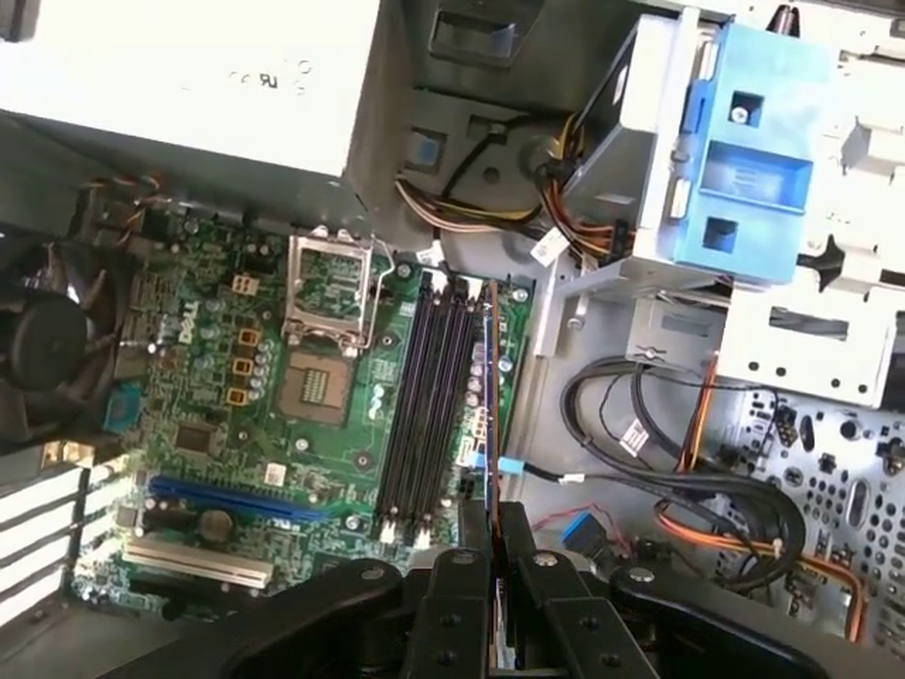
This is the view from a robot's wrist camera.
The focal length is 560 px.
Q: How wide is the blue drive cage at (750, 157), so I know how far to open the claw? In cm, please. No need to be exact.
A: 4 cm.
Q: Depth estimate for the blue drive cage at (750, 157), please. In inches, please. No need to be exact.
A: 7 in.
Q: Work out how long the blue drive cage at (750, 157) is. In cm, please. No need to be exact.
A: 8 cm.
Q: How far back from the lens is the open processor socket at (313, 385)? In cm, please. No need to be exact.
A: 34 cm.
